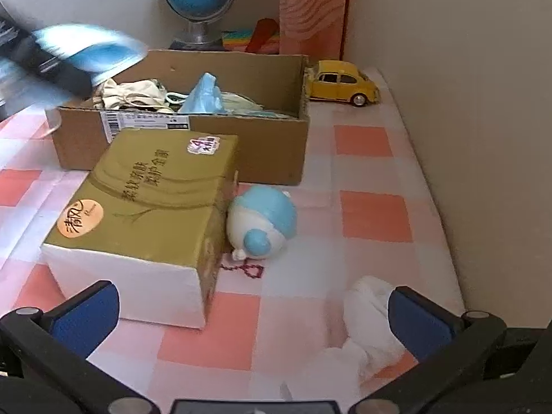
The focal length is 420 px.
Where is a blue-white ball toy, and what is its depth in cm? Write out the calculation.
Location: (261, 221)
Edge pixels: (258, 185), (265, 259)
Apparent span = √((265 - 258)² + (259 - 185)²) = 74 px
Physical span ≈ 4.9 cm
Depth = focal length × physical span / apparent span = 420 × 4.9 / 74 = 27.8 cm
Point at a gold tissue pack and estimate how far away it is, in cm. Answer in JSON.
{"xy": [152, 216], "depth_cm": 23.4}
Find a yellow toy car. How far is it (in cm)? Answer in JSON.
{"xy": [343, 83], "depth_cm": 46.7}
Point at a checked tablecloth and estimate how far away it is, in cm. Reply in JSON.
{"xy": [214, 345], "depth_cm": 23.4}
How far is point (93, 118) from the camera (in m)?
0.33
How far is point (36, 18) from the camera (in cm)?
128.1
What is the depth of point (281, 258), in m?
0.29
